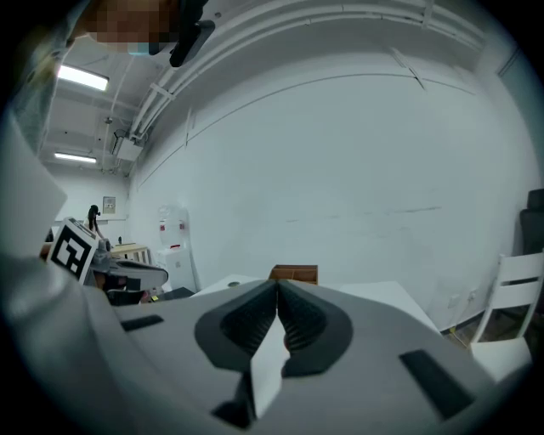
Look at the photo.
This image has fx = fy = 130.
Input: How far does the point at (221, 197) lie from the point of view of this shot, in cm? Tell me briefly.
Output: The depth of the point at (221, 197) is 105.4 cm.
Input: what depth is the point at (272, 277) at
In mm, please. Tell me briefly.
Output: Measured from the camera, the point at (272, 277) is 518 mm away.
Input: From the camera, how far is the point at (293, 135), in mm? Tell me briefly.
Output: Relative to the camera, the point at (293, 135) sits at a depth of 816 mm.
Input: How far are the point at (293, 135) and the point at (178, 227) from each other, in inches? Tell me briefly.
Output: Taking depth into account, the point at (293, 135) and the point at (178, 227) are 54.5 in apart.
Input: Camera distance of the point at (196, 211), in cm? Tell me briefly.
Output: In this image, the depth of the point at (196, 211) is roughly 118.3 cm.
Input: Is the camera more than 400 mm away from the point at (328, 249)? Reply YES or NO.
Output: YES
